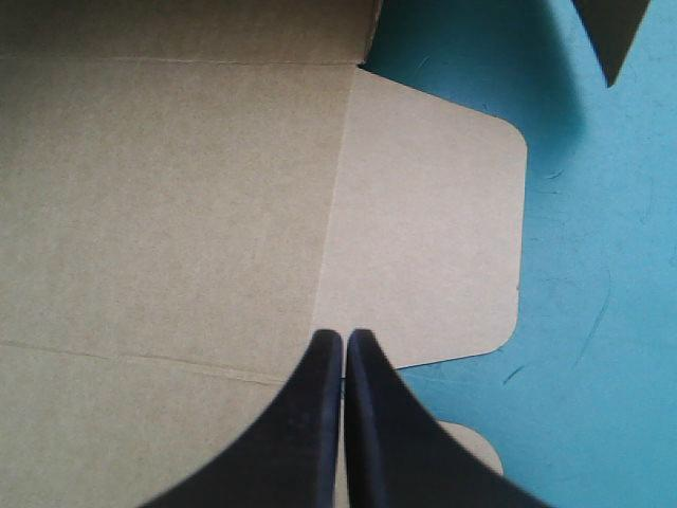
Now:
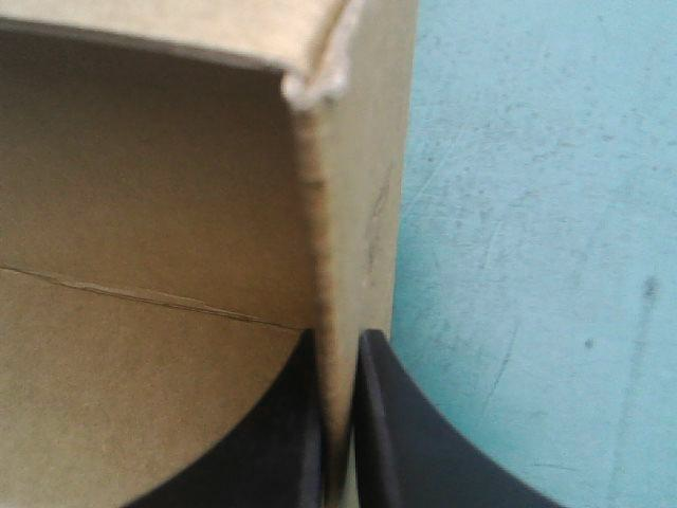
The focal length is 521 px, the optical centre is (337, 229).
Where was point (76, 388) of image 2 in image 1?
out of view
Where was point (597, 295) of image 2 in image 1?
out of view
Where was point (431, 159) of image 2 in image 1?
out of view
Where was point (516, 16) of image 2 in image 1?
out of view
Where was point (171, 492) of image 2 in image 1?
on the gripper
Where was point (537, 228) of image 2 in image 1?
out of view
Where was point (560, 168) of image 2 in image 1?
out of view
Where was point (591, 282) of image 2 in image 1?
out of view
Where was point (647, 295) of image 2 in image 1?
out of view
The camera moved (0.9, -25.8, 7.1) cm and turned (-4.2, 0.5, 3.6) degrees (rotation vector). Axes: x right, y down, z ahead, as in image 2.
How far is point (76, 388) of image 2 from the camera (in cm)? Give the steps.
Match in image 1: out of view, so can't triangulate
Estimated depth ≈ 21.1 cm
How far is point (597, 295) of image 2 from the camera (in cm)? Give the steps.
Match in image 1: out of view, so can't triangulate
Estimated depth ≈ 24.3 cm
